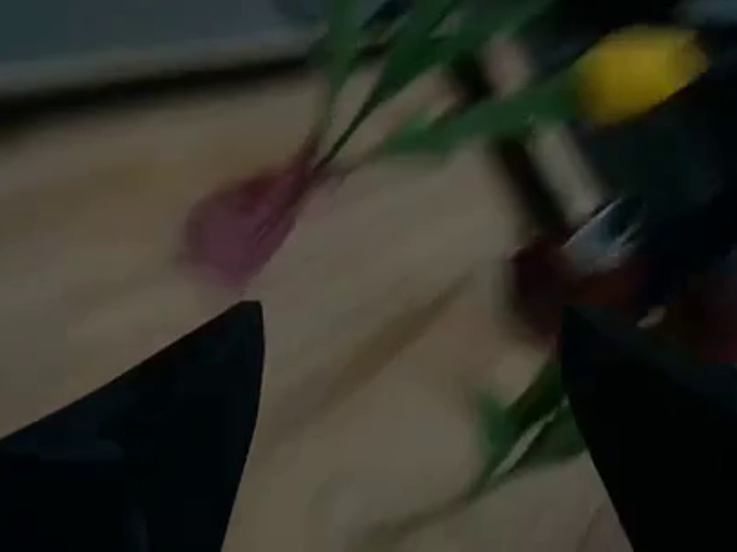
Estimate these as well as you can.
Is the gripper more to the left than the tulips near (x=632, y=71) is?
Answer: yes
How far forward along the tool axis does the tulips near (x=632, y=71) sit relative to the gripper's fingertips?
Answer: roughly 179 mm
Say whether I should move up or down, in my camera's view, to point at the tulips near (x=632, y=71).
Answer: up
